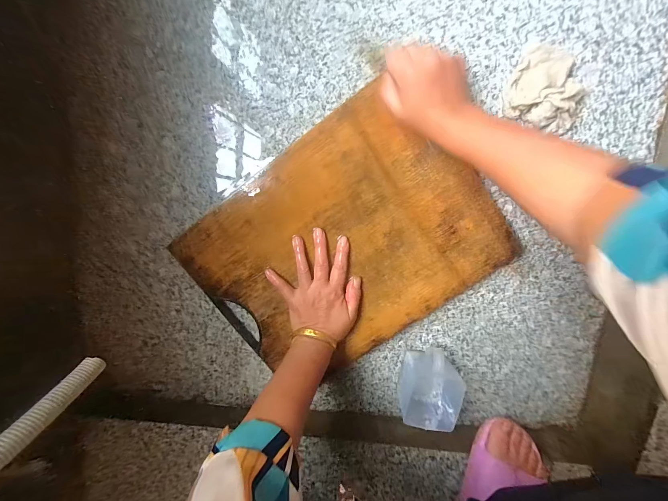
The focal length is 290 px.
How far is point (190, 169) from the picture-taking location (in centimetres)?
40.8

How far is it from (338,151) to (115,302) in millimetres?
403

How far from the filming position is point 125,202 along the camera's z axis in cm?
41.7

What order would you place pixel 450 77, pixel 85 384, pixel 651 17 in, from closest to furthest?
1. pixel 85 384
2. pixel 450 77
3. pixel 651 17

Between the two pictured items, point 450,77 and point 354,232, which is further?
point 354,232

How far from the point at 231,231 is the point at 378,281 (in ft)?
0.710

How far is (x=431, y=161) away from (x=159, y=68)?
38.1cm

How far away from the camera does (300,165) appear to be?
0.390m

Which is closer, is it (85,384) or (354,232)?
(85,384)

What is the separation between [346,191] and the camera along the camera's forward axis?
1.277 feet

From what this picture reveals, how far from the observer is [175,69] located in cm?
38.5

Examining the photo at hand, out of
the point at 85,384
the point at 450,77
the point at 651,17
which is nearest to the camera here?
the point at 85,384

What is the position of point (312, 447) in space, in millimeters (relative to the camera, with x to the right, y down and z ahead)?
(-32, 298, 438)

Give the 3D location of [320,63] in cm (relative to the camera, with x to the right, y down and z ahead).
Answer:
(-1.7, -24.3, 37.6)

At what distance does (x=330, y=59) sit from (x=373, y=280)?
299mm

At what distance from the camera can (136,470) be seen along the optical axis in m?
0.446

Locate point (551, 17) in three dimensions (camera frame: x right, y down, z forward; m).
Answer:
(0.267, -0.286, 0.355)

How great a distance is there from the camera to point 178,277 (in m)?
0.436

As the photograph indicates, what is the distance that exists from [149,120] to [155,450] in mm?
488

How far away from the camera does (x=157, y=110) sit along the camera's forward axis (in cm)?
39.4

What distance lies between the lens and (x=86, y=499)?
45.2 cm

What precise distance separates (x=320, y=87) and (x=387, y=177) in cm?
14.8

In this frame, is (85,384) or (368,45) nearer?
(85,384)
